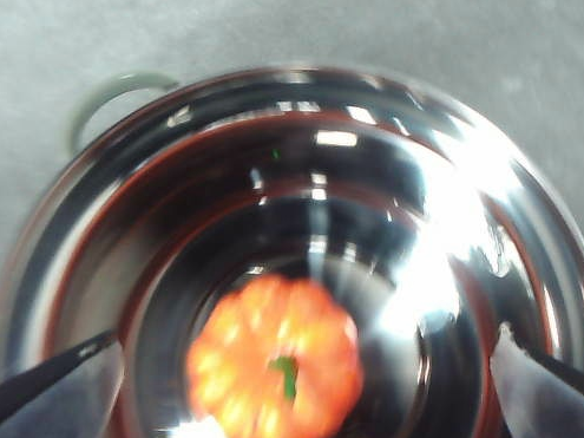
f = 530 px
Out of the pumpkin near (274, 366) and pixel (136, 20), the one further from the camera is pixel (136, 20).
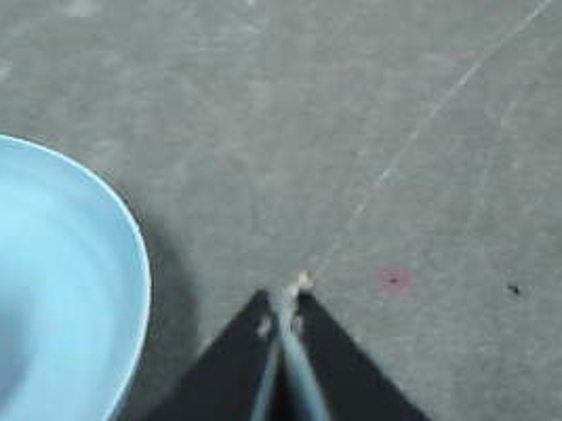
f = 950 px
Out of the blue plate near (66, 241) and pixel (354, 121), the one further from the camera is pixel (354, 121).
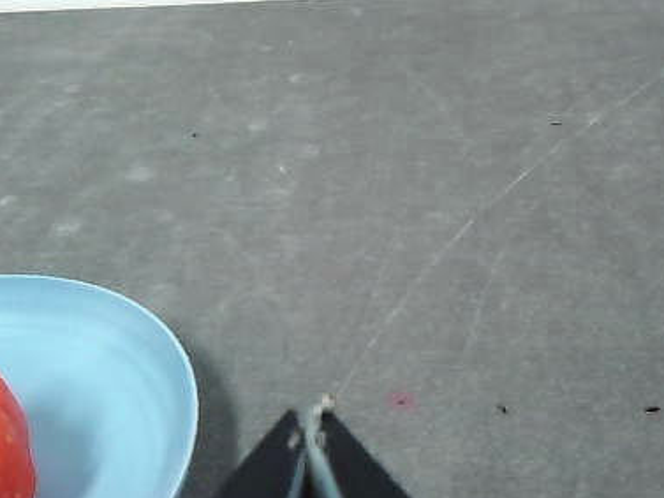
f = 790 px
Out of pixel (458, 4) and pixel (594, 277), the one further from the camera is pixel (458, 4).
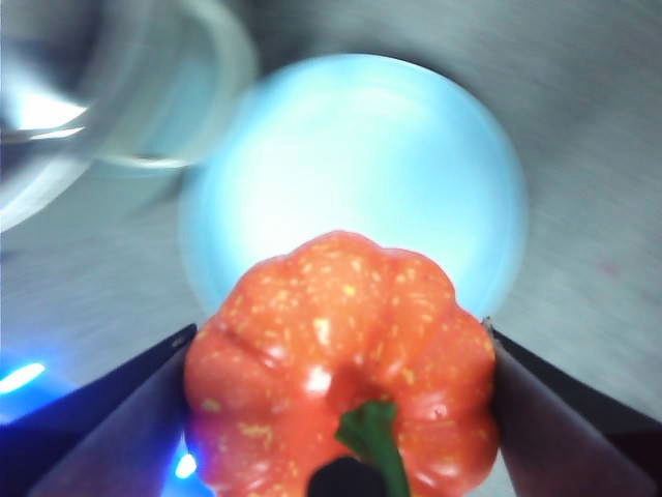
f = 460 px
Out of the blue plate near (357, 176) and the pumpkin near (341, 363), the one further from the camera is the blue plate.
